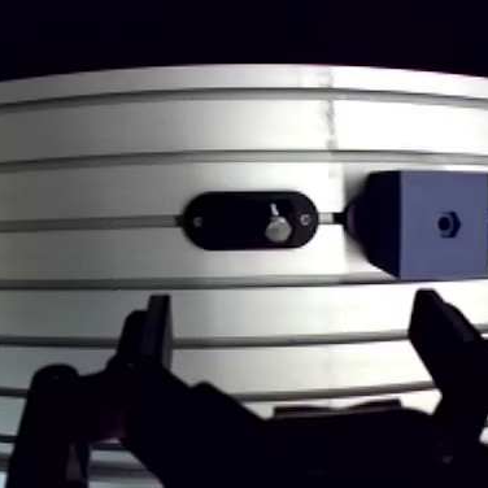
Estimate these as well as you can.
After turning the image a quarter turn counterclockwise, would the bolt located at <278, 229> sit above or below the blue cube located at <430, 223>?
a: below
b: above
a
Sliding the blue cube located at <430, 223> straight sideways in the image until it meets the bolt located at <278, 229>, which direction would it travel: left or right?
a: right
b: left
b
